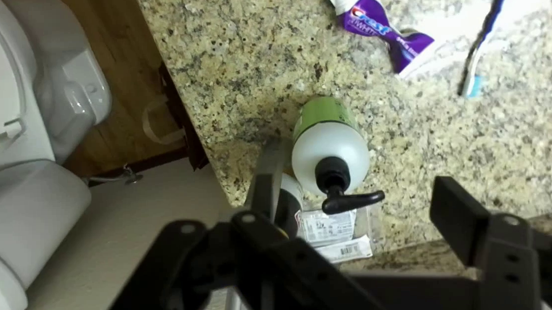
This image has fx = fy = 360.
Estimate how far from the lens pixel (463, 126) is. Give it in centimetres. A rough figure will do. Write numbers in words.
forty centimetres
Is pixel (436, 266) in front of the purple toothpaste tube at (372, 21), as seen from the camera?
no
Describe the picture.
A black gripper is over a speckled bathroom counter with a pump bottle, a purple toothpaste tube and a toothbrush, and a white toilet stands on the left.
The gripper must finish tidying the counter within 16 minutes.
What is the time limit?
16 minutes
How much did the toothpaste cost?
The photo can't show that.
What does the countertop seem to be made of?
It looks like speckled granite or a similar stone.
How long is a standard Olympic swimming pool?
50 metres
